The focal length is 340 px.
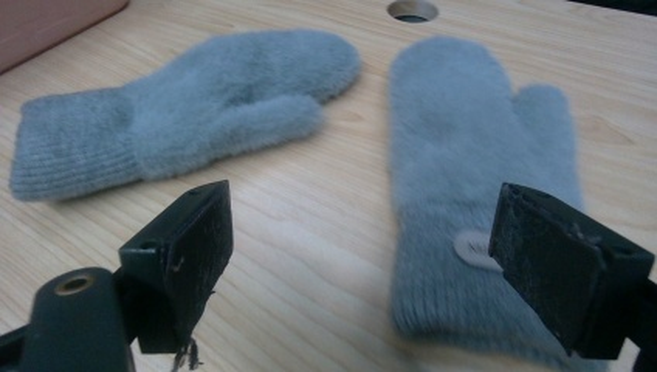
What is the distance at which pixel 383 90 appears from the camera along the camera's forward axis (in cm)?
25.6

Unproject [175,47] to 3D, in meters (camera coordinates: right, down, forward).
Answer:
(-0.137, -0.125, 0.302)

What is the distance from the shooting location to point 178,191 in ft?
0.67

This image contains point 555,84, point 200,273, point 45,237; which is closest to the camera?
point 200,273

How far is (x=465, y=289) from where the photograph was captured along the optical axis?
0.13 meters

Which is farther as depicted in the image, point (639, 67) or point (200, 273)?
point (639, 67)

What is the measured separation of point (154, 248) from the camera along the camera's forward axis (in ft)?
0.20

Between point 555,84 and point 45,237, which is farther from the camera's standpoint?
point 555,84

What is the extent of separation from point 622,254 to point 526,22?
1.078ft

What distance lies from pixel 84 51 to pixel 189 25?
95mm

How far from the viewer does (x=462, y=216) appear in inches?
5.99

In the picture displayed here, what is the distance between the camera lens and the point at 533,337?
123 mm

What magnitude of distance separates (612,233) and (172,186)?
20.6 centimetres

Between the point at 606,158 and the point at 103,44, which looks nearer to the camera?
the point at 606,158

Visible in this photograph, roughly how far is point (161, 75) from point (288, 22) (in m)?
0.15

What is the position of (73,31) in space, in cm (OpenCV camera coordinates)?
(-23.8, -14.4, 31.3)

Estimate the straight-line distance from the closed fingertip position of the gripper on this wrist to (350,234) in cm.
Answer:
7.4

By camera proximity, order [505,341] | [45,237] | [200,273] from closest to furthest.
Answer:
1. [200,273]
2. [505,341]
3. [45,237]

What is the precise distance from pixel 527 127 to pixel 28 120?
0.28 m

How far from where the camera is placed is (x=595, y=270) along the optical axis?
0.06 metres

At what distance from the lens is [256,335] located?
0.15 meters

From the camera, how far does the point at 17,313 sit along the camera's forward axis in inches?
6.36

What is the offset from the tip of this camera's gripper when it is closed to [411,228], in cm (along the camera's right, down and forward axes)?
(2.9, 1.3, 4.2)

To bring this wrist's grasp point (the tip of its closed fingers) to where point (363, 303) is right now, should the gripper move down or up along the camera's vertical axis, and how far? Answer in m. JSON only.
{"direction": "down", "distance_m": 0.050}

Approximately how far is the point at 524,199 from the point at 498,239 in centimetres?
1.5

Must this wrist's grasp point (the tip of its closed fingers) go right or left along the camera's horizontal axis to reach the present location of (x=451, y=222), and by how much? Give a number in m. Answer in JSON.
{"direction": "right", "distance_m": 0.046}

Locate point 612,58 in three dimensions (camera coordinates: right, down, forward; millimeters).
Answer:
(233, -104, 274)
